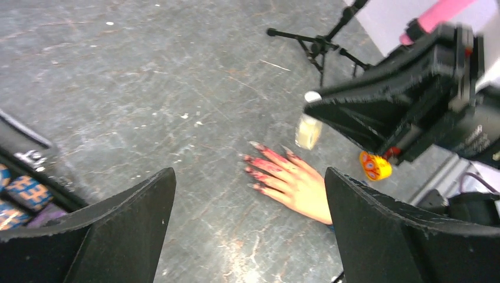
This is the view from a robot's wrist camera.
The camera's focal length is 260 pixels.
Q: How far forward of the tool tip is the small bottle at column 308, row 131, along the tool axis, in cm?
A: Along the gripper's pointing direction, the small bottle at column 308, row 131 lies ahead of the fingertips by 10.5 cm.
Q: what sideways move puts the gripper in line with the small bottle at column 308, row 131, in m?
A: The left-right offset of the small bottle at column 308, row 131 with respect to the end effector is 0.062 m right.
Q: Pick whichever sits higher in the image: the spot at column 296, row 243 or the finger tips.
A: The finger tips are higher in the image.
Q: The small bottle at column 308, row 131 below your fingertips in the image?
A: No.
